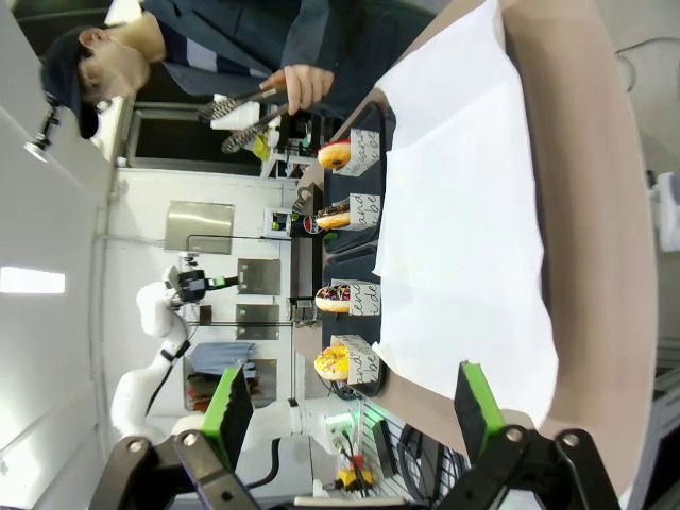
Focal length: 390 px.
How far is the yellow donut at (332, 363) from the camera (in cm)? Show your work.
Actual span: about 5.6 cm
Opposite edges: (332, 346), (332, 379)
Apparent span = 379 - 346 = 33 px
Distance = focal length * actual span / apparent span = 390 * 5.6 / 33 = 66.2 cm
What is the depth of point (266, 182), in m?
4.163
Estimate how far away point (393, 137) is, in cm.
53.9
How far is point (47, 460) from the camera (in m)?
2.236
